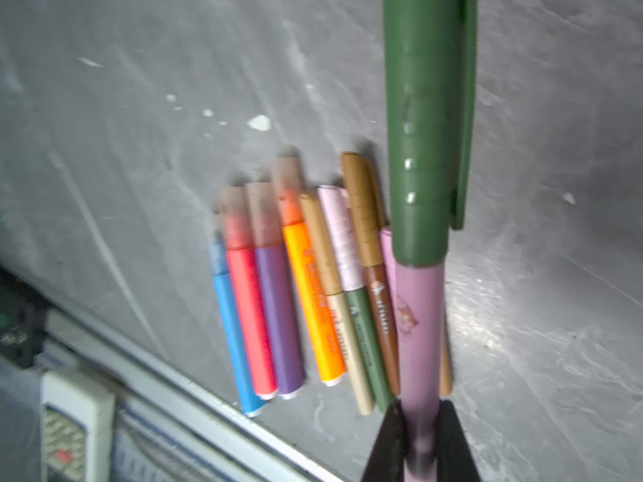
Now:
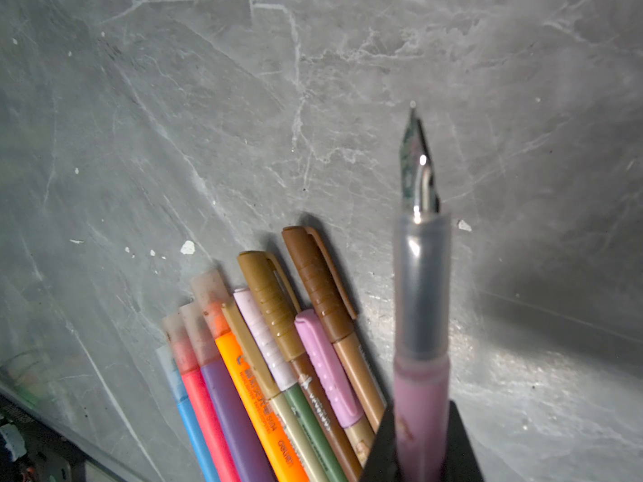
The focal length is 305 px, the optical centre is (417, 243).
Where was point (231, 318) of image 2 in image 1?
[311, 211]
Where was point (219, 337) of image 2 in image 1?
[289, 226]
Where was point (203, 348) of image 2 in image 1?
[264, 231]
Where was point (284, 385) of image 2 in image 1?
[350, 286]
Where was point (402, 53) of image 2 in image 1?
[575, 21]
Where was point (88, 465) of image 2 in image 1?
[54, 313]
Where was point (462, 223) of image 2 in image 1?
[567, 195]
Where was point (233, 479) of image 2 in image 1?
[263, 357]
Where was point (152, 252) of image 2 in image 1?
[208, 112]
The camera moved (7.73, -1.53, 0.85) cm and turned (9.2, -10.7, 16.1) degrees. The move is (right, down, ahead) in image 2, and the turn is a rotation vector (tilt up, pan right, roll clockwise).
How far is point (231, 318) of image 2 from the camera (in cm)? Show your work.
In image 1: (311, 211)
Lens distortion: small
Corrected for the turn = (311, 211) rotated by (-9.2, 10.7, -16.1) degrees = (373, 282)
Shift in x = 373 - 231 = 142 px
Pixels from centre = 373 - 417 = -44 px
Depth = (focal length * move right - pixels from centre * move ahead) / shift = (305 * 7.73 - (-44) * 0.85) / 142 = (2357.65 - (-37.4)) / 142 = 2395.05 / 142 = 16.9 cm
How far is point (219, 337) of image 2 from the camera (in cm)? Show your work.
In image 1: (289, 226)
Lens distortion: small
Corrected for the turn = (289, 226) rotated by (-9.2, 10.7, -16.1) degrees = (357, 301)
Shift in x = 357 - 219 = 138 px
Pixels from centre = 357 - 417 = -60 px
Depth = (focal length * move right - pixels from centre * move ahead) / shift = (305 * 7.73 - (-60) * 0.85) / 138 = (2357.65 - (-51)) / 138 = 2408.65 / 138 = 17.5 cm
